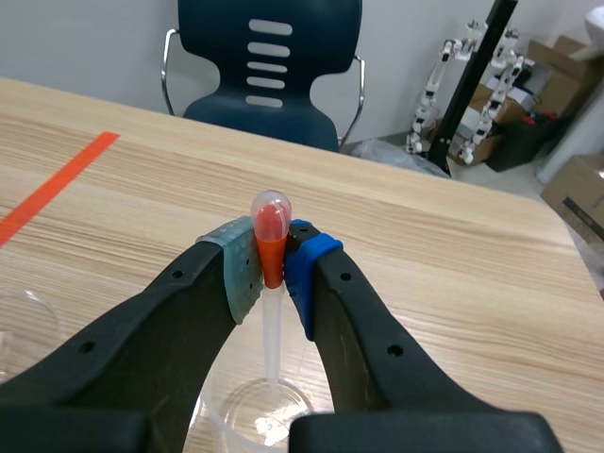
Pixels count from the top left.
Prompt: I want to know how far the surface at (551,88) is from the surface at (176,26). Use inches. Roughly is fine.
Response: approx. 71 inches

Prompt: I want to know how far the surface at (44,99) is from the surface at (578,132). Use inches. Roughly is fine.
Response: approx. 83 inches

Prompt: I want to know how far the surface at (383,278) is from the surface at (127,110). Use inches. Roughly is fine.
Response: approx. 14 inches

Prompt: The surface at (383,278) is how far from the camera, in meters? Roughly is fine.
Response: approx. 0.33 meters

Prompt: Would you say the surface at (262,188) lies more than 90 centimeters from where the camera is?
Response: no

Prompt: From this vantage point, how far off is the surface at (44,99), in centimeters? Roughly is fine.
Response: approx. 44 centimeters

